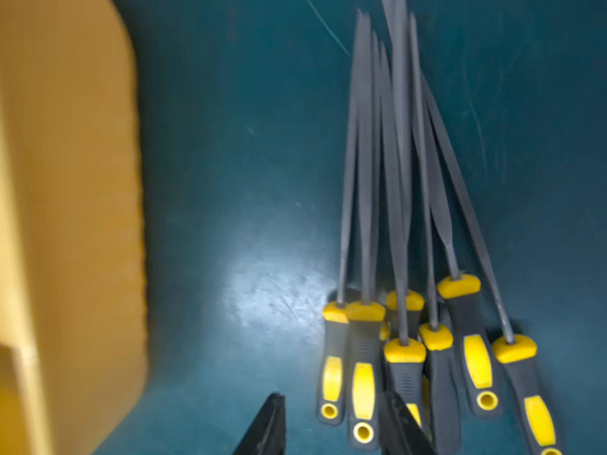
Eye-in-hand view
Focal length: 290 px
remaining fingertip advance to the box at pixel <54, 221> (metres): 0.029
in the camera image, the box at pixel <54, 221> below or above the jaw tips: above
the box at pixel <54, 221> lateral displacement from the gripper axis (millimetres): left 92
